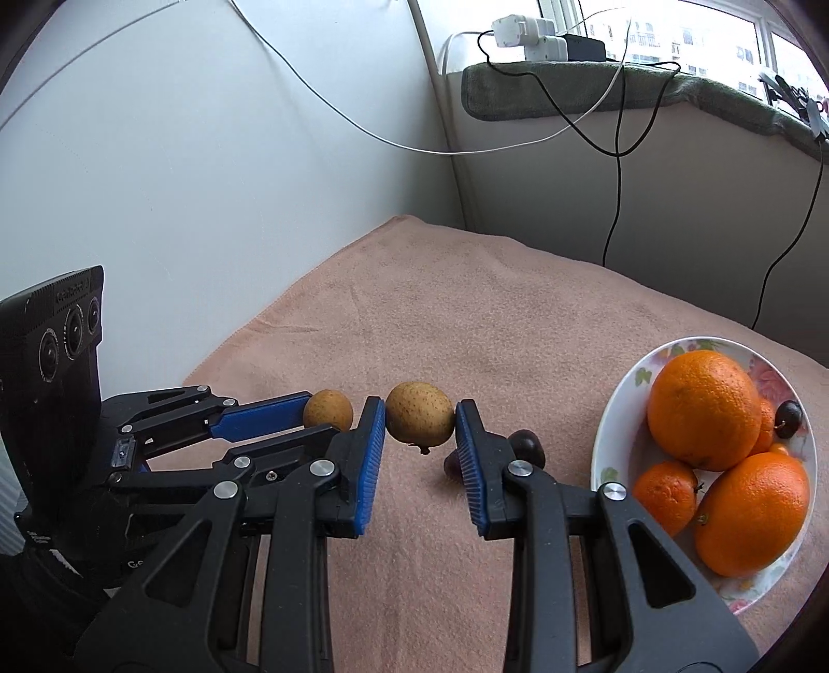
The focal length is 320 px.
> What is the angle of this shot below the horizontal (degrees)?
around 45°
